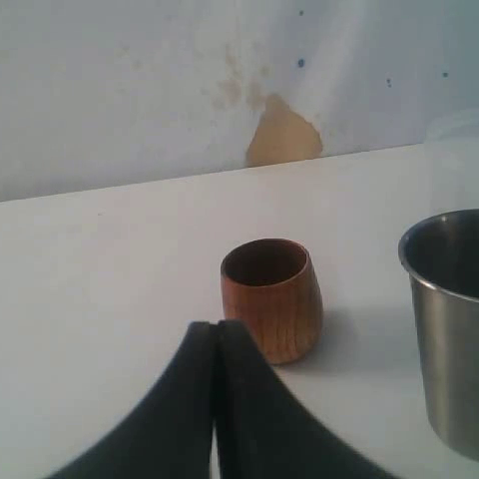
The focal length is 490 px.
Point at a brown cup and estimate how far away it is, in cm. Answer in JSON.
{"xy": [271, 297], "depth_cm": 32.2}
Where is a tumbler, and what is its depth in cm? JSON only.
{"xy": [474, 330], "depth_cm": 22.2}
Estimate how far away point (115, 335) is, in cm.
42.5
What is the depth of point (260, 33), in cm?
64.4
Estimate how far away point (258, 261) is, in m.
0.376
